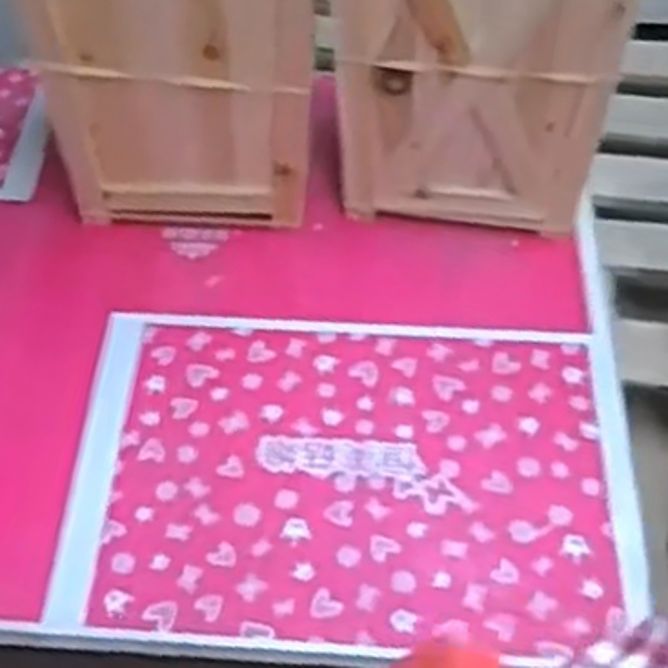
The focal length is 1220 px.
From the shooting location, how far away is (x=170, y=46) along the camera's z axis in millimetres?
958

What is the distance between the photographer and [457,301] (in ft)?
3.526

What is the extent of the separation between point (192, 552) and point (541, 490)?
263 mm

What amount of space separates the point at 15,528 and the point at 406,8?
492 mm

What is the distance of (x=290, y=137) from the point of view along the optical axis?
1.032 metres

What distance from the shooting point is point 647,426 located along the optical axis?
1.500 m

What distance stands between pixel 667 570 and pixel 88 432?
0.695 metres

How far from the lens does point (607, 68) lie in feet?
3.132

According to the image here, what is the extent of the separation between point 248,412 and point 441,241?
0.257 meters

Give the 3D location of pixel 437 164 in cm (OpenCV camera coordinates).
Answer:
(9.0, -14.6, 104.9)

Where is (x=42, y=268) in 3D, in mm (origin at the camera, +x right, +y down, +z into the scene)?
(-261, -58, 1081)

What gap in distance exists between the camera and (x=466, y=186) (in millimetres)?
1065

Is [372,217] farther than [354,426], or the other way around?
[372,217]

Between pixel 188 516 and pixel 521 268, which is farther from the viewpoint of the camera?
pixel 521 268

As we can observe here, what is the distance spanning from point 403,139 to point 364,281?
13.4 centimetres

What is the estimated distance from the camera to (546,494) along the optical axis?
94.4cm

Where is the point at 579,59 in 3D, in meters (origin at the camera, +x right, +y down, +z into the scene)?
(0.190, -0.212, 0.935)

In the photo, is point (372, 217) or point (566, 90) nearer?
point (566, 90)

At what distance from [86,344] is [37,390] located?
0.059 meters

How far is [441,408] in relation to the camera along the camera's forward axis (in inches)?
39.01

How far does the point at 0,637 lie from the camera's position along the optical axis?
868 millimetres
